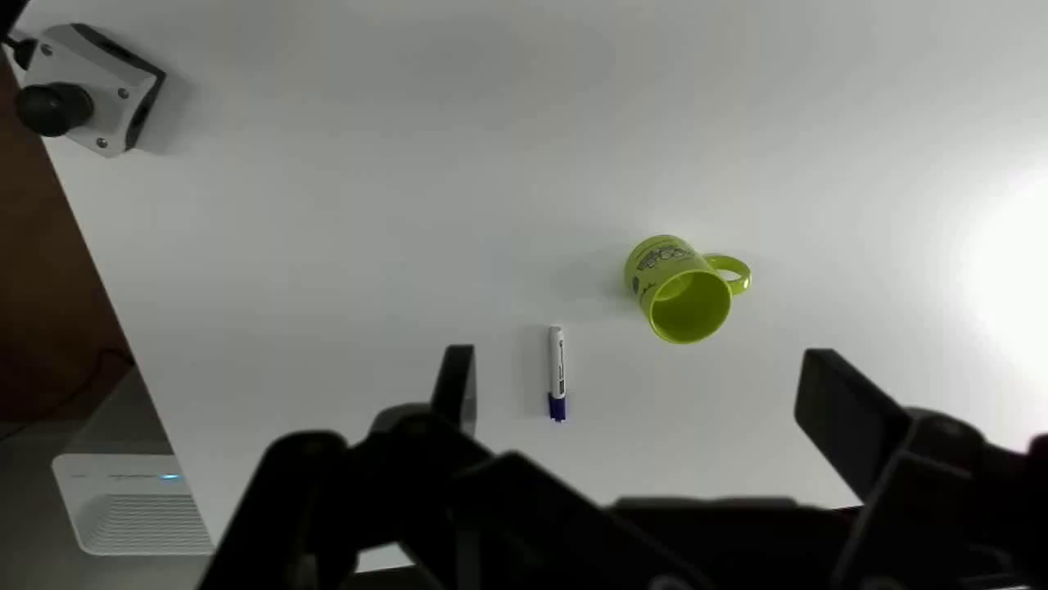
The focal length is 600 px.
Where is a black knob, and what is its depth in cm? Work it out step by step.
Position in the image: (52, 105)
Opposite edges: (54, 83), (54, 136)
Size in the image = 136 - 83 = 53 px
Actual size ≈ 4.1 cm
Distance = focal length × actual size / size in the image = 600 × 4.1 / 53 = 46.4 cm
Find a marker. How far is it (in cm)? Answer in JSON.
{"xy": [558, 383], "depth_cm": 72.8}
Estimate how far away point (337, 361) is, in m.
0.689
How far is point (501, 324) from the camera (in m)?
0.695
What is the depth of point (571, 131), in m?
0.602
